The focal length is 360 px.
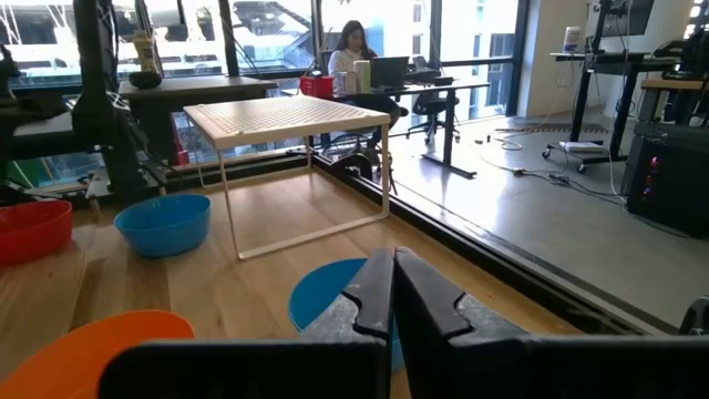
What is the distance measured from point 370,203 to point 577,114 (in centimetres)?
329.6

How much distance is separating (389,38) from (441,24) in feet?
2.29

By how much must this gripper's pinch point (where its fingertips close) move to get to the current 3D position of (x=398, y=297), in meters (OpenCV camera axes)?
(-0.001, 0.005, -0.019)

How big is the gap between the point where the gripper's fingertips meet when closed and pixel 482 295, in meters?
0.29

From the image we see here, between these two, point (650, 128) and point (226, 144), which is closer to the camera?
point (226, 144)

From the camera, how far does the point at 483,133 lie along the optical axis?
13.561 ft

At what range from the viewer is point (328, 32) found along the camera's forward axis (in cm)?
346.8

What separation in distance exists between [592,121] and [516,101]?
1.24 metres

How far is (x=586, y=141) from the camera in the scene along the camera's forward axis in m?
3.28

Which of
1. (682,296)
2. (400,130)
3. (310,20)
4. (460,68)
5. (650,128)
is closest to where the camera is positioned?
(682,296)

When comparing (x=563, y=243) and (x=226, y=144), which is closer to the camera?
(x=226, y=144)

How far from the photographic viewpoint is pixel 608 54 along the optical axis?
8.727ft

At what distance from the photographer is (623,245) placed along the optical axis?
1.91 meters

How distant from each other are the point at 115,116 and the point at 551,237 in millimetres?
2071

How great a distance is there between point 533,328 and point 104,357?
354mm

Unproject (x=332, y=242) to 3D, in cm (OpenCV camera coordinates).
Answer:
(-3.8, 5.2, 48.4)

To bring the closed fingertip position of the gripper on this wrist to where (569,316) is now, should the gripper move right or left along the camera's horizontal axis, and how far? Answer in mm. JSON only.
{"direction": "right", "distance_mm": 179}

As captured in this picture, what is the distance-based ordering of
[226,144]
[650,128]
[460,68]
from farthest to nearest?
[460,68] > [650,128] > [226,144]

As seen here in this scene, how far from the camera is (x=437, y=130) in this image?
3.83 m

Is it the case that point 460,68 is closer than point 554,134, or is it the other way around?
point 554,134

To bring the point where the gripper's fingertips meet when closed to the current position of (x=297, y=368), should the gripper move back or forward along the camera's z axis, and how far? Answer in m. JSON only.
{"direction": "back", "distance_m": 0.073}

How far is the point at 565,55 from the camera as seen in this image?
9.479ft

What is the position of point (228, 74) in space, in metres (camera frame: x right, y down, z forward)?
(-0.569, -0.549, 1.560)

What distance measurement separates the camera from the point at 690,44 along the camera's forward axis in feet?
7.42

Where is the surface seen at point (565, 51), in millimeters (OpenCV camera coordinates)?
(1673, -1240, 2970)

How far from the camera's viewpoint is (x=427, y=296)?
0.07m

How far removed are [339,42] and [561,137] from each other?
2.50m
